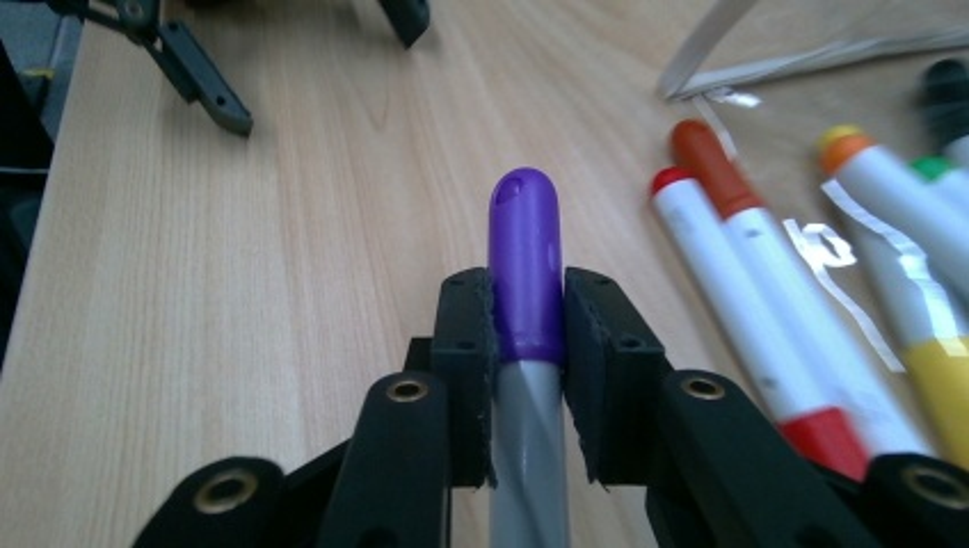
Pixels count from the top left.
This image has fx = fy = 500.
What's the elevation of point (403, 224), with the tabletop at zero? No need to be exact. 0 millimeters
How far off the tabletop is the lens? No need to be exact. 138 millimeters
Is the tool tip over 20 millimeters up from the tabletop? Yes
